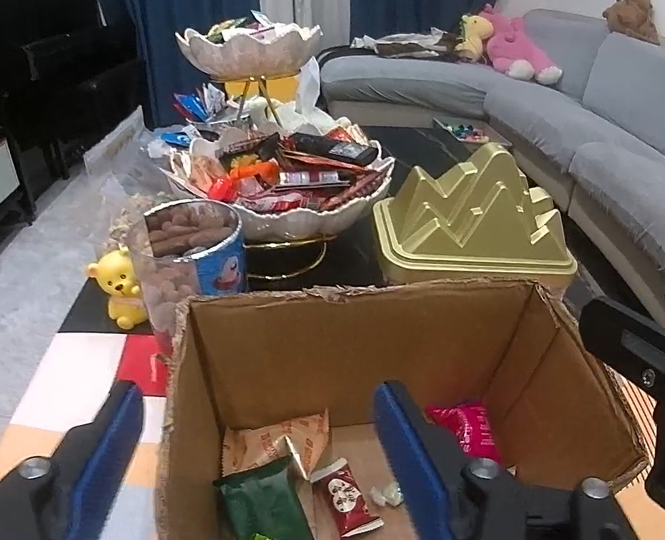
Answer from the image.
Is distance camera to the green packet at x=264, y=505 smaller than 5.9 inches? True or false?
False
How far away does the small red packet at x=347, y=502 sit from the point where this was shot? (in inches) Digits only.
10.1
distance camera the open cardboard box at x=350, y=334
(in inches) Digits only.
10.2
How far does the gold mountain-shaped tin at x=468, y=219 lie from the point of view of this shot? (in inches) Digits only.
14.2
In this image, which is closer: the spot at x=13, y=66 or the orange wrapper at x=279, y=438?
orange wrapper at x=279, y=438
Which is nearest the camera out of the pale green candy at x=387, y=493 and the spot at x=64, y=3?
pale green candy at x=387, y=493
Along the viewing direction, how far away is the pink packet at x=461, y=425? (in inches) Digits only.
11.3
Can you tell if the spot at x=257, y=464 is more than 4.2 inches away from the camera? True or false?
True
